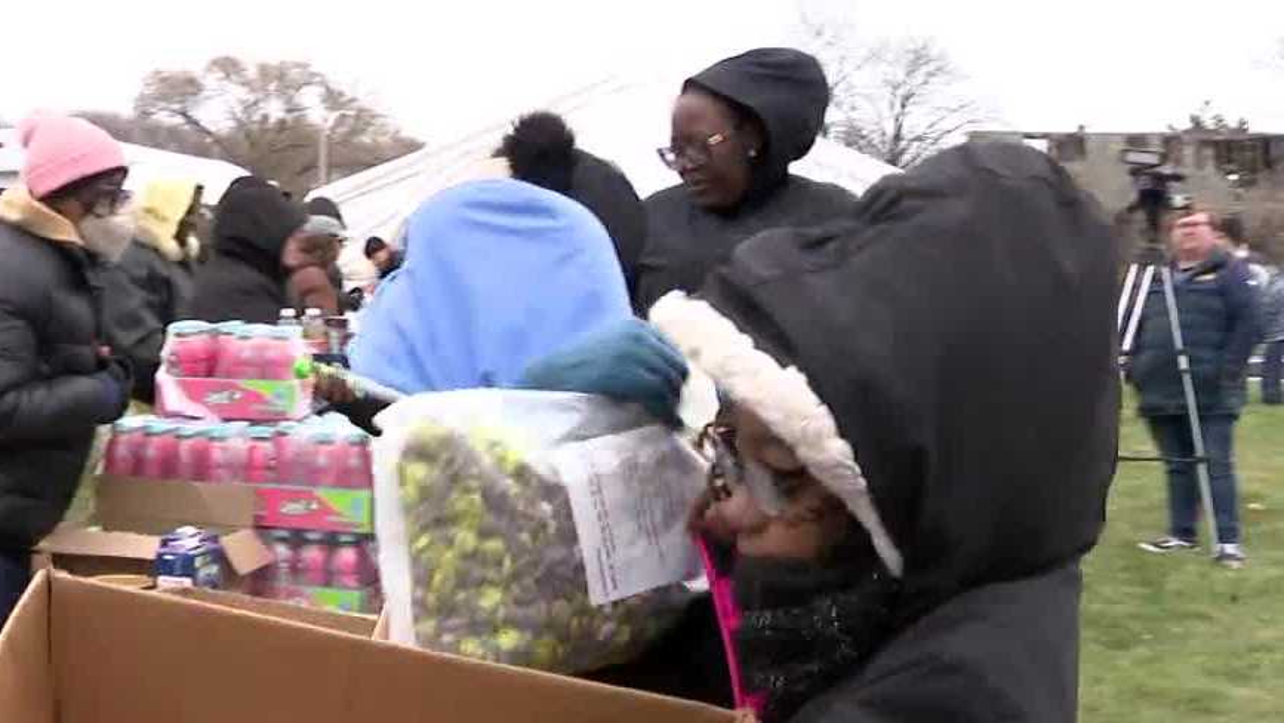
**Question:** Find the true width of the bag of brussels sprouts seen at 532,526. In cm, please. Roughly is fine.
**Answer:** 36

**Question:** Camera-to-bag of brussels sprouts seen at 532,526 range? In cm, please. Roughly is fine.
**Answer:** 315

